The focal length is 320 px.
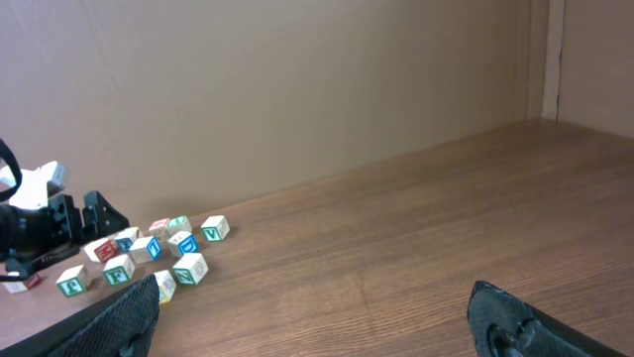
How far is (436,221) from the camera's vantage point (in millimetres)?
429

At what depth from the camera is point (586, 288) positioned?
0.946ft

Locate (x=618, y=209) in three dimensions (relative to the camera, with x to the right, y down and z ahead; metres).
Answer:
(0.351, 0.037, 0.366)

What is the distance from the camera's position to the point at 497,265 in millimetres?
337

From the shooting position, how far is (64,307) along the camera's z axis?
1.501 feet

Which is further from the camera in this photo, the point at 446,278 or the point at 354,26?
the point at 354,26

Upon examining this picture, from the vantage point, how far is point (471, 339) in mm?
271

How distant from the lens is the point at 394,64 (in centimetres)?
58.4

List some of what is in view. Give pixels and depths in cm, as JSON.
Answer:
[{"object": "brown wall", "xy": [296, 89], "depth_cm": 57.9}]

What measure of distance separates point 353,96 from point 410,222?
27.0 cm

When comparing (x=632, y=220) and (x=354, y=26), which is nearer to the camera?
(x=632, y=220)

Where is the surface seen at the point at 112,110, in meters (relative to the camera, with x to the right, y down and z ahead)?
(-0.348, -0.116, 0.551)

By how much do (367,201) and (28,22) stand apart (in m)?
0.593

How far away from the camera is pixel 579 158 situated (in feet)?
1.588

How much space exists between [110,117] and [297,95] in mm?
329

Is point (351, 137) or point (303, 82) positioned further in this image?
point (351, 137)

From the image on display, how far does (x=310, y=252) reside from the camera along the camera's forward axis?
436 mm

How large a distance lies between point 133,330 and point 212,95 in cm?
53.2
